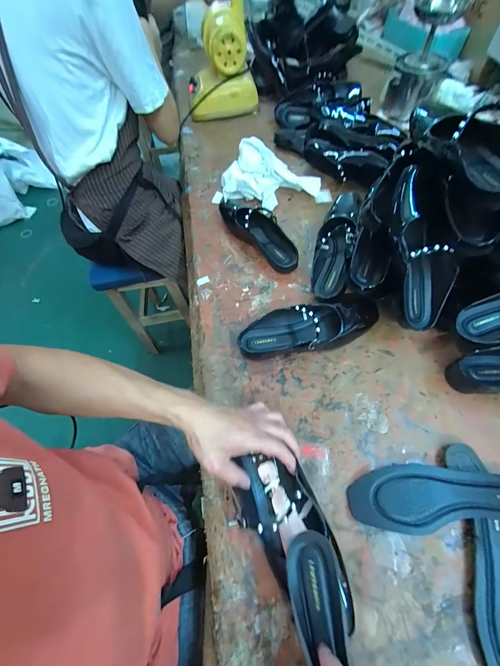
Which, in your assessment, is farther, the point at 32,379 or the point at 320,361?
the point at 320,361

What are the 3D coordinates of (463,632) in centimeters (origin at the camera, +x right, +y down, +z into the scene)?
(23.8, 33.4, 30.9)

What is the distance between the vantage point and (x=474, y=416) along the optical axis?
420mm

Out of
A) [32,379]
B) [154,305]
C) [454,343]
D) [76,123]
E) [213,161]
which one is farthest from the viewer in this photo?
[154,305]

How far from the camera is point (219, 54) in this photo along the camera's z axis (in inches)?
31.45

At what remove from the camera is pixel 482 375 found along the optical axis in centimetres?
40.5

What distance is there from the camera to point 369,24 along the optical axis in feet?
3.49

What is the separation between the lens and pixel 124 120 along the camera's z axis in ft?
1.97

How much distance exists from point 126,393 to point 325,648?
0.32m

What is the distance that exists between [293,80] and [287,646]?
1.24 metres

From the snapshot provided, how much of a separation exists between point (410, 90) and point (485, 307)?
2.446 ft

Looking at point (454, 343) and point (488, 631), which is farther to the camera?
point (454, 343)

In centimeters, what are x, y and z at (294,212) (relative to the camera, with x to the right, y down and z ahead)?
(10.7, -28.7, 66.3)

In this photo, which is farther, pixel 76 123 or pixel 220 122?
pixel 220 122

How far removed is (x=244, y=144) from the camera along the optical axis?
671 millimetres

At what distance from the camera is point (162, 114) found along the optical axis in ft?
1.97

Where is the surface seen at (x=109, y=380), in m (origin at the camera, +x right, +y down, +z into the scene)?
(-0.175, 0.060, 0.347)

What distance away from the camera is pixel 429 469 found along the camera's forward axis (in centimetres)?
37.6

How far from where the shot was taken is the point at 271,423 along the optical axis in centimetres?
38.1

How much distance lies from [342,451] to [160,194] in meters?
0.71

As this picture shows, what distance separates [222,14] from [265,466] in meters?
1.18

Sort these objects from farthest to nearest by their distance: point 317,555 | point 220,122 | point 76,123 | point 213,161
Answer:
point 220,122, point 213,161, point 76,123, point 317,555

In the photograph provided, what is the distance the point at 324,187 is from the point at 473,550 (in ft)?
2.36
